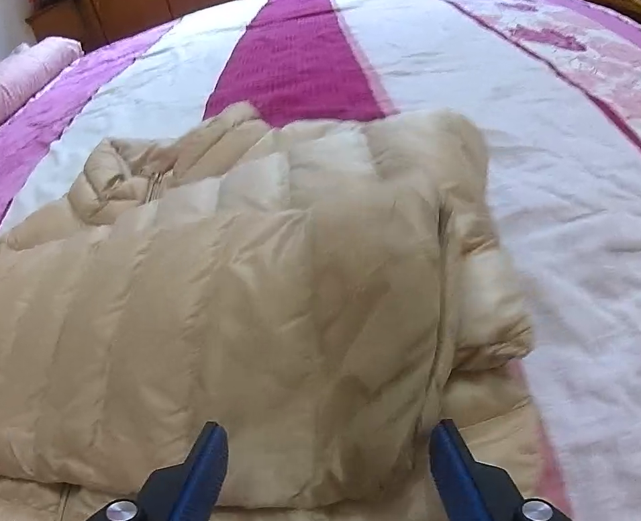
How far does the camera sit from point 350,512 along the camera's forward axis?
12.2 centimetres

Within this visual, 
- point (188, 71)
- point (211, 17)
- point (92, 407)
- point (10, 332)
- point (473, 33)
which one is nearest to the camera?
point (92, 407)

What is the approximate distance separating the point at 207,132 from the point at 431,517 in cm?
29.0

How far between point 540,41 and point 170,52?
67.1cm

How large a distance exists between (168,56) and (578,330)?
813mm

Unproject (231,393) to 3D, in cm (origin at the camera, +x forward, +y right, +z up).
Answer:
(14.2, -3.3, -4.7)

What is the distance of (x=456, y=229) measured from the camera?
16.4cm

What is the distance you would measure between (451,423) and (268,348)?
0.069 meters

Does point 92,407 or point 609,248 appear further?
point 609,248

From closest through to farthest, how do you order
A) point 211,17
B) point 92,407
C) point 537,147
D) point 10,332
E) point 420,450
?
point 420,450, point 92,407, point 10,332, point 537,147, point 211,17

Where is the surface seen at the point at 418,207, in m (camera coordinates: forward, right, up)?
(0.154, 0.037, 0.021)

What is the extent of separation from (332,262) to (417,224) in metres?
0.034

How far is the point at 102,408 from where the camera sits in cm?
14.8

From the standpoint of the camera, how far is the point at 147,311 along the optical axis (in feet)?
0.531

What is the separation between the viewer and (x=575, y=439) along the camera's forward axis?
5.40 inches

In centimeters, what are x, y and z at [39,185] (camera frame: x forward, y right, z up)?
(42.4, -34.5, 10.8)

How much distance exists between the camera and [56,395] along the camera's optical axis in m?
0.155

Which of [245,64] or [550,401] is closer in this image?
[550,401]

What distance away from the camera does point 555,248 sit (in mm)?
208

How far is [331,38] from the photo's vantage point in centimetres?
54.1

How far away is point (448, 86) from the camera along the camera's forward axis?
363 millimetres

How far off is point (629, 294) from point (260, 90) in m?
0.396

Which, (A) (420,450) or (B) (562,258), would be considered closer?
(A) (420,450)
